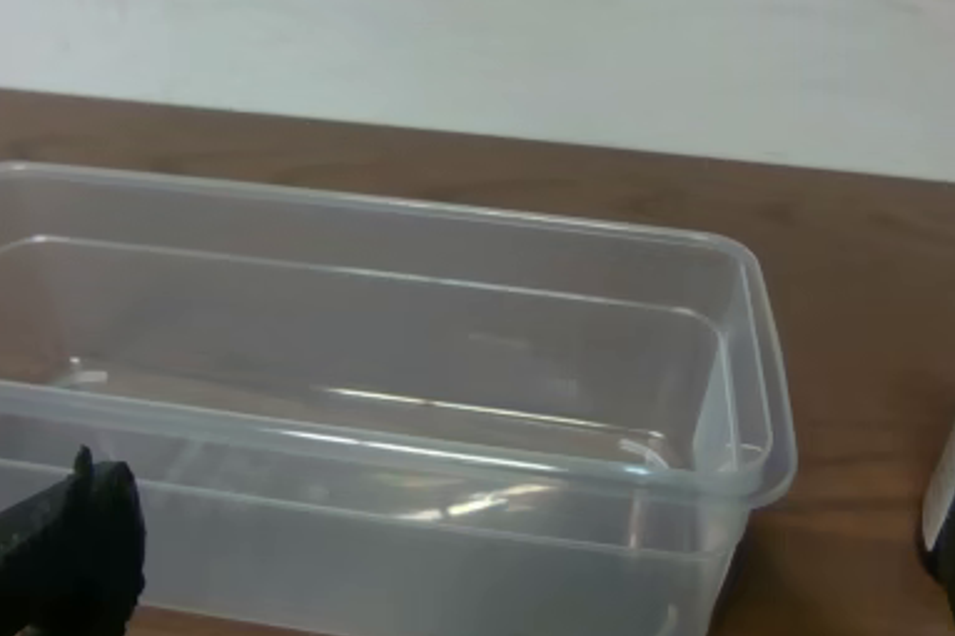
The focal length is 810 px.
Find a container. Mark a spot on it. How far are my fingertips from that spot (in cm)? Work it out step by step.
Where the fingertips would meet: pixel (539, 535), depth ≈ 9.5 cm
Container: pixel (435, 402), depth ≈ 35.8 cm
Forward = object depth - fingertip depth = 35.8 - 9.5 = 26.3 cm
Right of the fingertips ≈ -4.7 cm
Down from the fingertips ≈ 3.8 cm
Straight-line distance = sqrt(forward^2 + right^2 + down^2) = sqrt(26.3^2 + (-4.7)^2 + 3.8^2) = 27.0 cm
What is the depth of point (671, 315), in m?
0.314
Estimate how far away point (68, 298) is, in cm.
35.0
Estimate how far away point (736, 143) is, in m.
0.608
